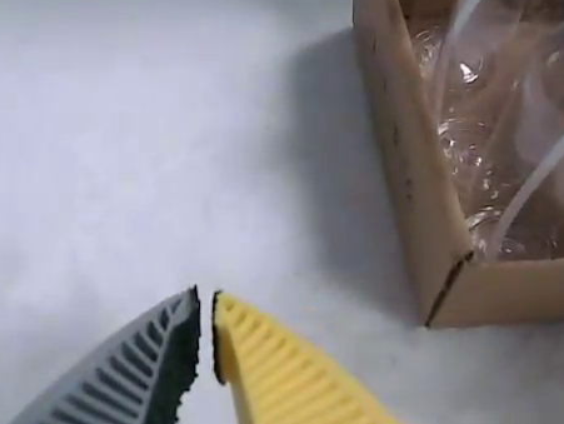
pixel x=105, y=188 z distance from camera ... 0.267 metres
the box at pixel x=402, y=143 z distance from camera ... 0.254 metres
pixel x=294, y=222 z distance from camera ... 0.266 metres
pixel x=15, y=242 z distance from camera ... 0.252 metres
